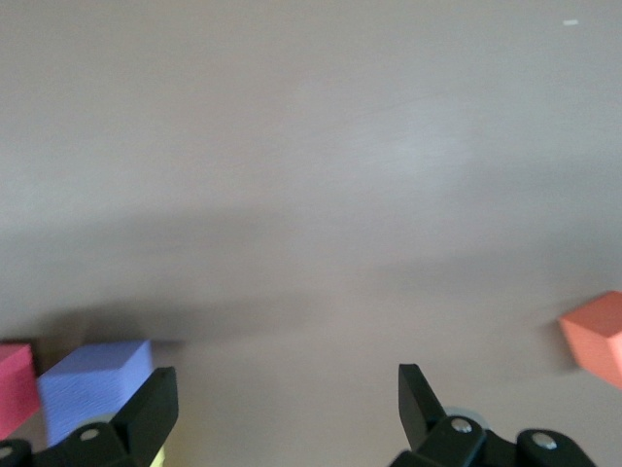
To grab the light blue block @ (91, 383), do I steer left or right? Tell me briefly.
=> To reach the light blue block @ (91, 383), the hand has to go left.
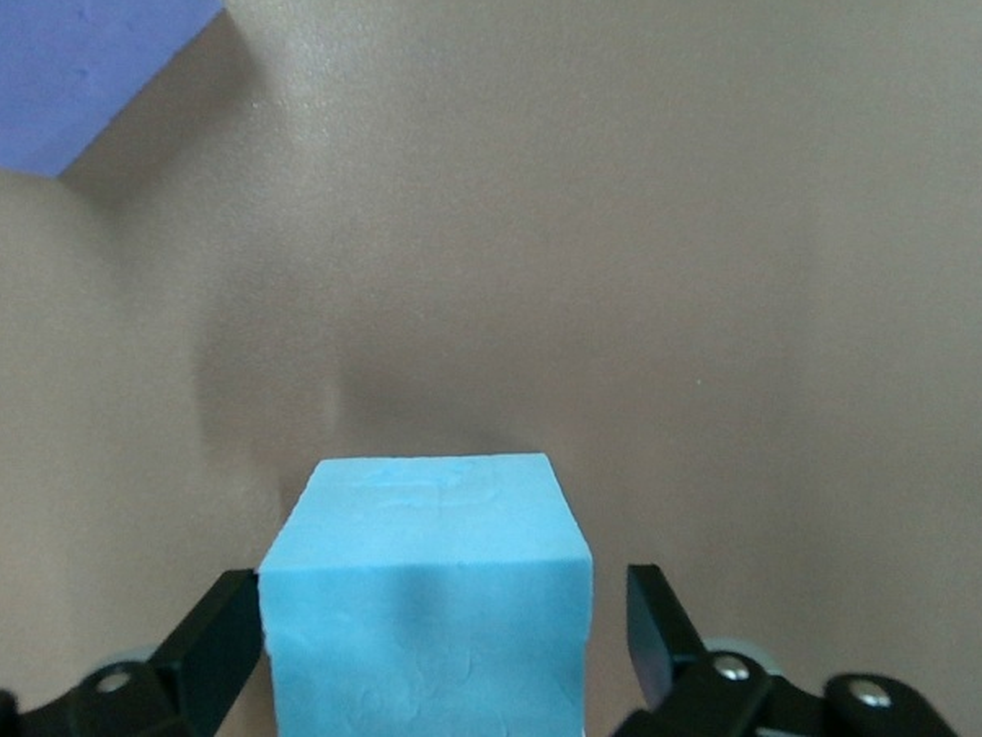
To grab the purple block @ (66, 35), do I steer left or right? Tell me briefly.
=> To reach the purple block @ (66, 35), the hand has to go left.
